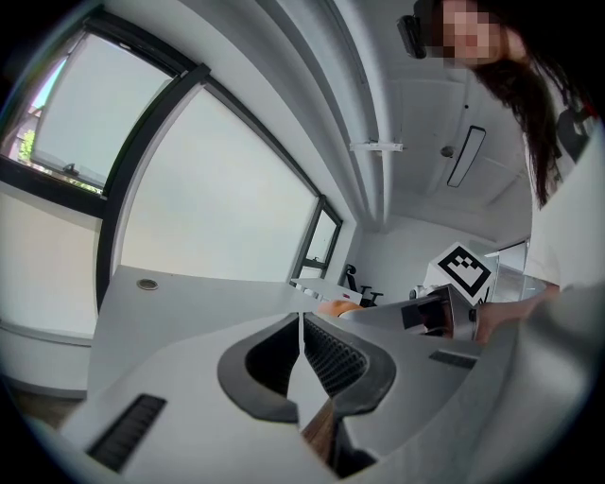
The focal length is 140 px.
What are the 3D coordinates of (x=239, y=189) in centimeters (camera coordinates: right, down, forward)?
(-42.7, -36.1, 90.0)

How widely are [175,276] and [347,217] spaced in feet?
7.063

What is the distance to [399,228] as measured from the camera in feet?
8.648

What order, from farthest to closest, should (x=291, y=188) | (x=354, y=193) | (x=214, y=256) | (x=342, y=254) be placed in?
(x=342, y=254)
(x=354, y=193)
(x=291, y=188)
(x=214, y=256)

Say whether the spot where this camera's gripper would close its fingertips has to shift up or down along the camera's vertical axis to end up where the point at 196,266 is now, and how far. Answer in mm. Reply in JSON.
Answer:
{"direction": "down", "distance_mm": 99}

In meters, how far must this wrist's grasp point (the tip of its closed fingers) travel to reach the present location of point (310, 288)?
1.085

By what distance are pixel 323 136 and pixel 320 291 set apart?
1251 millimetres

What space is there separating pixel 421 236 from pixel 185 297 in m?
3.451

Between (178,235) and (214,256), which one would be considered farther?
(214,256)

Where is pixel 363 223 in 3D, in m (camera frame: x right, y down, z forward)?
(1.212, -0.368, 2.678)

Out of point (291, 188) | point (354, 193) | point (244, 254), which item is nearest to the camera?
point (244, 254)

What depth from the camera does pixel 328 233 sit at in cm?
216.6

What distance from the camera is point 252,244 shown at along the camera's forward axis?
1.118m

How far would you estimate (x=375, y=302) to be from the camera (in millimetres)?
2583

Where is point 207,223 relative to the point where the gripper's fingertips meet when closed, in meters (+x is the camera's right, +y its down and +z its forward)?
(-0.591, -0.168, 0.675)

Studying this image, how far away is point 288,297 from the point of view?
0.688m

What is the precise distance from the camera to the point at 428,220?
7.742 feet

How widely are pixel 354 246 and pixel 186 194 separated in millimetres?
2462

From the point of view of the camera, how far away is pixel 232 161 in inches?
31.21

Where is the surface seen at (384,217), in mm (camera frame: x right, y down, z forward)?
(1317, -390, 2090)

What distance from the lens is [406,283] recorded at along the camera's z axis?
2381 millimetres

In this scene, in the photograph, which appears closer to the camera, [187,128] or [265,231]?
[187,128]

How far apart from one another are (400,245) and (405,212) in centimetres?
72.8

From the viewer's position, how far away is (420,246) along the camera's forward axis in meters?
2.386

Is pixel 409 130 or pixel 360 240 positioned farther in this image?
pixel 360 240

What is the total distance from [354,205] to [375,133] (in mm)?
1092

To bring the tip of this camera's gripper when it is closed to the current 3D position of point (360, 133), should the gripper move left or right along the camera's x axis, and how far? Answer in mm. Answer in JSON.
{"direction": "right", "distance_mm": 417}
